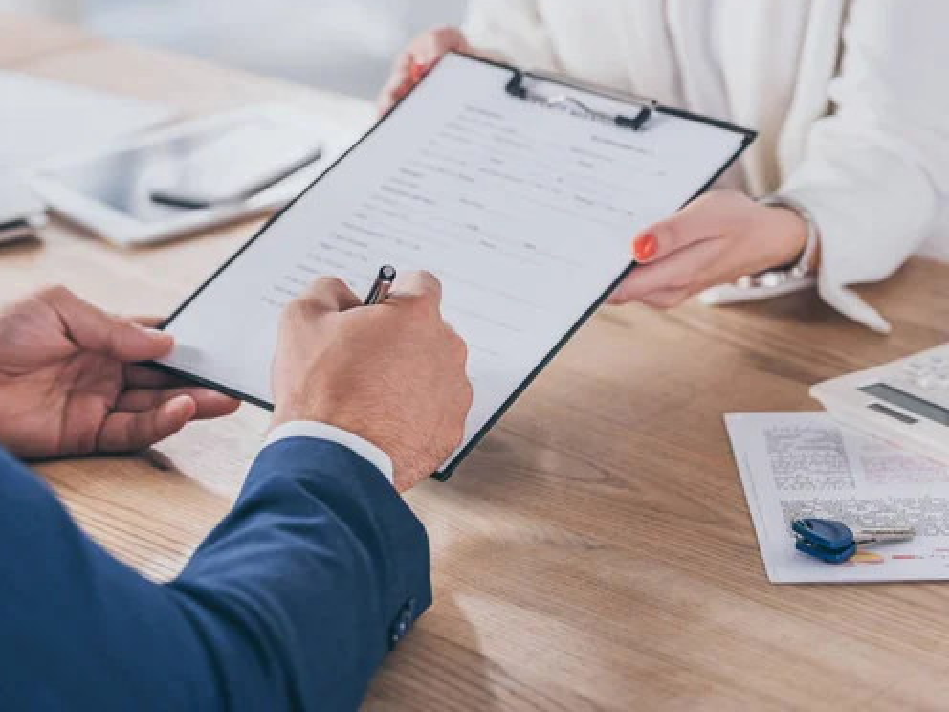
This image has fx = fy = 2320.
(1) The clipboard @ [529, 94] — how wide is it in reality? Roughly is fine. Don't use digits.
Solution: Nineteen centimetres.
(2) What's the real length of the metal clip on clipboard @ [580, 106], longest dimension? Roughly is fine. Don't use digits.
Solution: Nine centimetres.
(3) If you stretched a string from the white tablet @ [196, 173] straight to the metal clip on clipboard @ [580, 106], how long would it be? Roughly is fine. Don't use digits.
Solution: Thirty-three centimetres.
